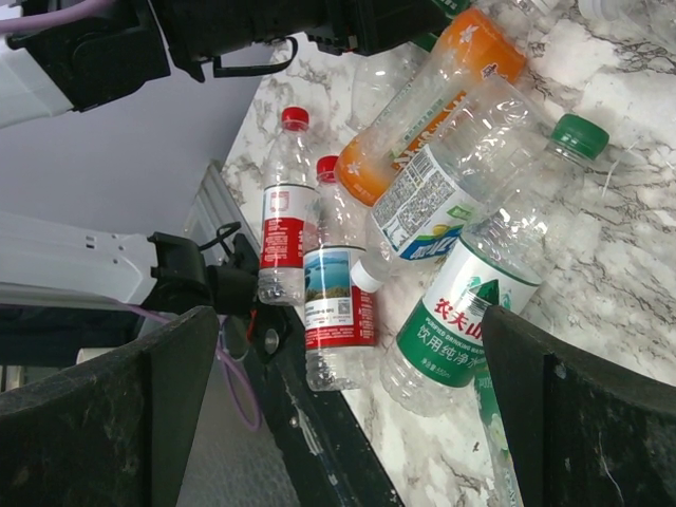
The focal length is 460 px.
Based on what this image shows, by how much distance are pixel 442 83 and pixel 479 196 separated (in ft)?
0.30

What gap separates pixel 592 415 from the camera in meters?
0.07

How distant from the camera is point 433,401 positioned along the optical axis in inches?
12.51

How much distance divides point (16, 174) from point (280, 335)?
467 millimetres

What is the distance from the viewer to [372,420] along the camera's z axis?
424 millimetres

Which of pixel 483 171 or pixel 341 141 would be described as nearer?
pixel 483 171

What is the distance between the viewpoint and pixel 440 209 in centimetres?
31.8

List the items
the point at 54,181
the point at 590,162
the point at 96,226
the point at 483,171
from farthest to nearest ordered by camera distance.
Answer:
1. the point at 96,226
2. the point at 54,181
3. the point at 483,171
4. the point at 590,162

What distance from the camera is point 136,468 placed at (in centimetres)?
9.9

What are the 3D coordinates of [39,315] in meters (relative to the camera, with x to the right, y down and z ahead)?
(-0.572, 0.119, 0.911)

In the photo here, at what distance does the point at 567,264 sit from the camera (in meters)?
0.30

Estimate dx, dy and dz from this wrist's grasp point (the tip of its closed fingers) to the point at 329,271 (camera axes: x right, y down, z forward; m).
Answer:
(-0.010, -0.003, 0.263)

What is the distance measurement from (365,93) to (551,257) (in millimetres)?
285

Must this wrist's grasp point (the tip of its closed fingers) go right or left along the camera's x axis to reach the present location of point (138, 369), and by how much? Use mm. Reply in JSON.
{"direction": "left", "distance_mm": 46}

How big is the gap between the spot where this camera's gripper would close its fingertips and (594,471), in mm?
87

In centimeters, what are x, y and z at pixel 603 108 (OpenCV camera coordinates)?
(17.9, -9.8, 29.6)

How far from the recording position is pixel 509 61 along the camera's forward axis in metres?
0.32

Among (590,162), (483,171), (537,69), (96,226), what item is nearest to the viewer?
(590,162)

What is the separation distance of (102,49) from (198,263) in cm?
27.9

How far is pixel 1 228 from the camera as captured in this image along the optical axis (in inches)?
16.50

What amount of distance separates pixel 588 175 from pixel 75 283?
0.46 m

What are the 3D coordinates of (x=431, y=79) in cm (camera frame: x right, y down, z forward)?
(7.1, -13.1, 34.0)

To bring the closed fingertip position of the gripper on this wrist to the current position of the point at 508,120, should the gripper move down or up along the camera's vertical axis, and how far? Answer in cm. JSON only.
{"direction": "up", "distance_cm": 10.5}

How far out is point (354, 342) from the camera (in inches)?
15.65

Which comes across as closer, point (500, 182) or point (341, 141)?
point (500, 182)

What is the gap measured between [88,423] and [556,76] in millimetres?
356
